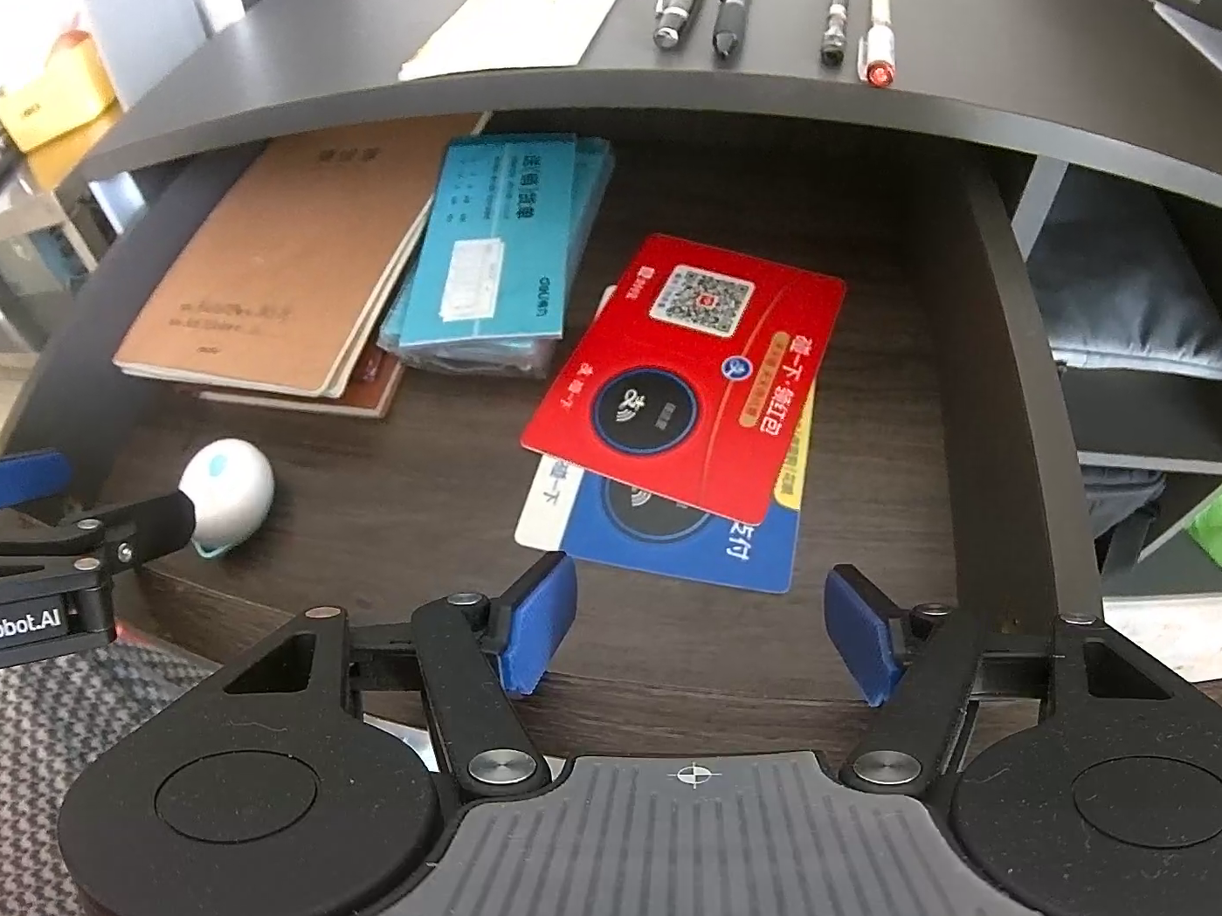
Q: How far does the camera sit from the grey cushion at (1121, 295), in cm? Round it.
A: 50 cm
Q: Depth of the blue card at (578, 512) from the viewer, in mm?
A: 312 mm
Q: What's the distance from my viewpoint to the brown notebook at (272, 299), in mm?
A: 329 mm
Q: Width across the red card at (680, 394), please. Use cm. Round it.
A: 13 cm
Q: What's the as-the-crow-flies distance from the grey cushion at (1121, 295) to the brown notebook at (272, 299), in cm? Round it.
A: 67 cm
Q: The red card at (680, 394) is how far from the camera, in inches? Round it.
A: 14 in
